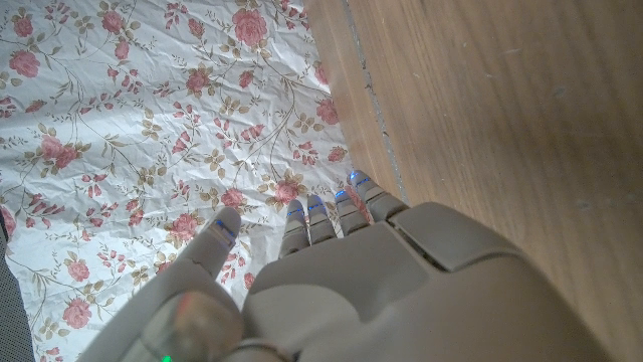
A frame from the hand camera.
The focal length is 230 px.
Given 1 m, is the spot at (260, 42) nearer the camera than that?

yes

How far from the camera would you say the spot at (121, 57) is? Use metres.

0.547 m

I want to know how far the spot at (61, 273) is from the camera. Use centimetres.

51.9 cm

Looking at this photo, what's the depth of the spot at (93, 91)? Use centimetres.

54.8 cm

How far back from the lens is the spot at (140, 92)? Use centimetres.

54.1 cm

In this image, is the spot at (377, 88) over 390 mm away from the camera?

no

